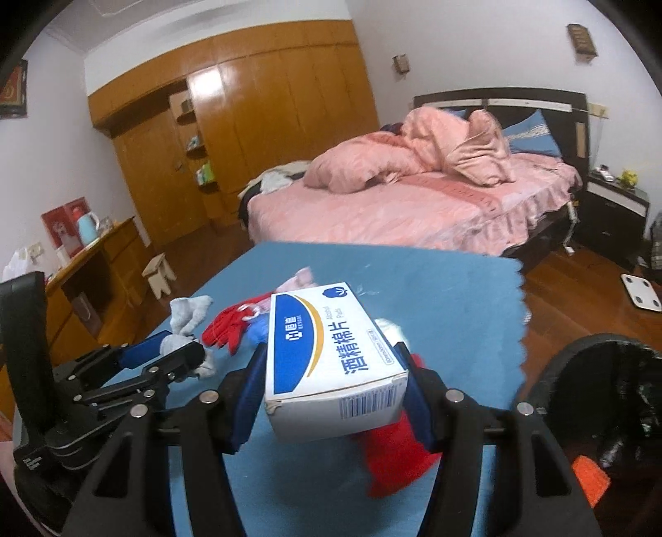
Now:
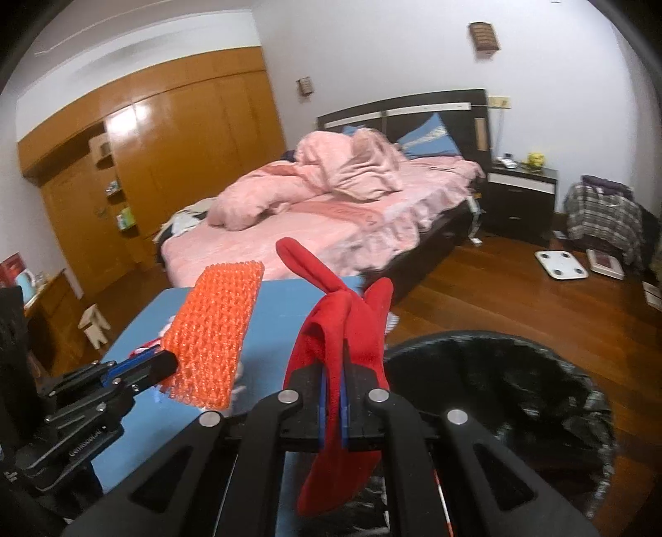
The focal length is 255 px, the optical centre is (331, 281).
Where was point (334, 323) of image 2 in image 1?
moved
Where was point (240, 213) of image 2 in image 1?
[349, 176]
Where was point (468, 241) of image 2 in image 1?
[562, 249]
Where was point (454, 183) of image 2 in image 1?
[558, 185]
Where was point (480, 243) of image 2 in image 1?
[573, 253]
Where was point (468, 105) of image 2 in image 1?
[570, 108]
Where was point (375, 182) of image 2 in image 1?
[492, 167]
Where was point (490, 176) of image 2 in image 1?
[589, 185]
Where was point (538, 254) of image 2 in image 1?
[623, 277]
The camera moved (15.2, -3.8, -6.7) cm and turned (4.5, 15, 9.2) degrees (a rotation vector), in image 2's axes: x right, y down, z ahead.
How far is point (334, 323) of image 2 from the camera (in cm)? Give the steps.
Match in image 1: it moved, so can't triangulate
Depth: about 11.8 cm
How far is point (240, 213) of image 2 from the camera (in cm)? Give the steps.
Match in image 1: (349, 176)
Lens distortion: too large to triangulate
Depth: about 102.9 cm
